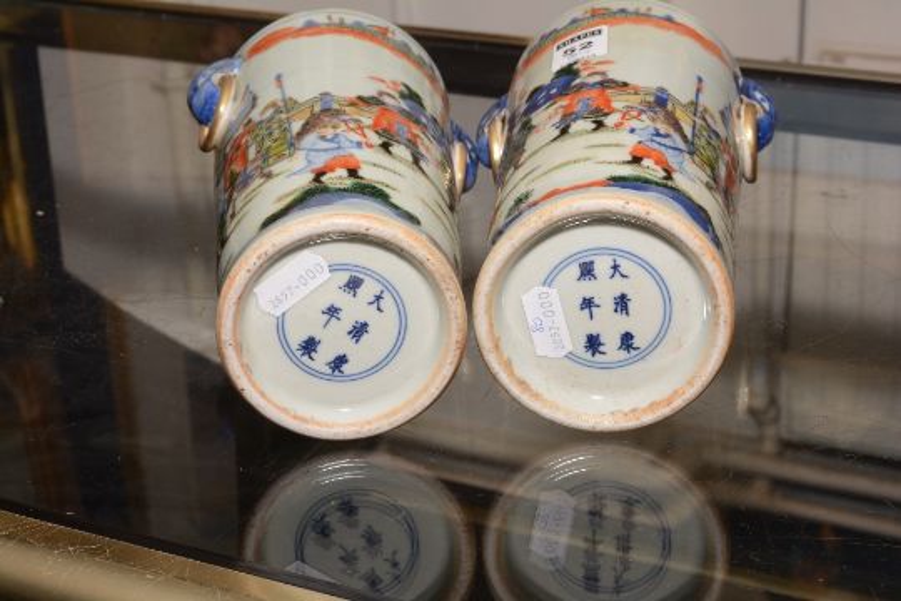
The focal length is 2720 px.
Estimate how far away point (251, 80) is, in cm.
113.2
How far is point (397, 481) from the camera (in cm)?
108.8
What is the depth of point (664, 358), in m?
1.08
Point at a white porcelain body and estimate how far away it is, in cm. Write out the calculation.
Pixel: (339, 207)
Opposite edges: (322, 10), (352, 434)
Apparent span = sqrt((352 - 322)^2 + (434 - 10)^2) = 425 px
Physical span: about 16.9 cm
Depth = focal length * physical span / apparent span = 2720 * 16.9 / 425 = 108.2 cm
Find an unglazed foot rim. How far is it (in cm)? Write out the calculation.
Pixel: (613, 212)
Opposite edges: (473, 309), (733, 299)
Apparent span = sqrt((733 - 473)^2 + (309 - 299)^2) = 260 px
Physical span: about 10.1 cm
Depth = focal length * physical span / apparent span = 2720 * 10.1 / 260 = 105.7 cm
